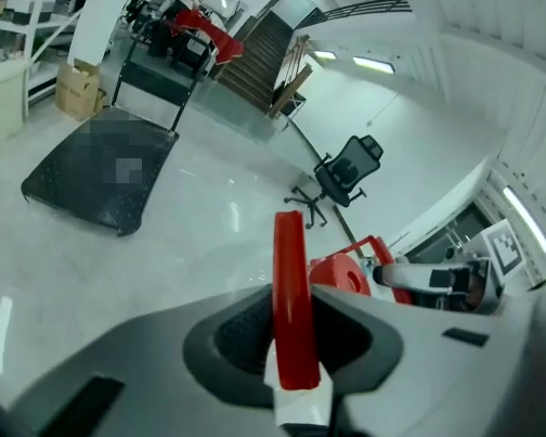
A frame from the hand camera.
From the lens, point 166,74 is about 1.37 m away.
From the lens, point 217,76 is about 2.24 m away.
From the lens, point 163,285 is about 0.68 m away.
